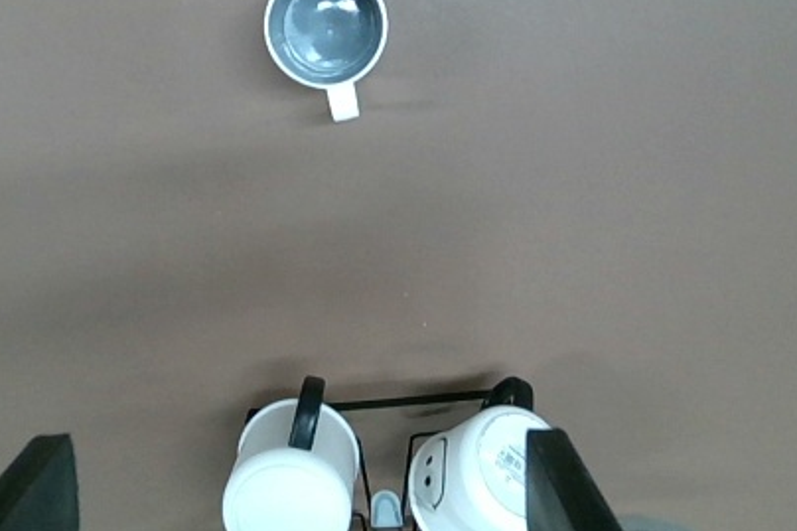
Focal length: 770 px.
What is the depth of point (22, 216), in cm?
63.0
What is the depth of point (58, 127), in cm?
61.6
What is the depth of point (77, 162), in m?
0.621
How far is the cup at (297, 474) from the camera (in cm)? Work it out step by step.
Real size ≈ 8.3 cm
Edges: (235, 466), (354, 482)
Apparent size = √((354 − 235)² + (482 − 466)²) = 120 px
Depth = focal length × real size ÷ apparent size = 770 × 8.3 ÷ 120 = 53.3 cm
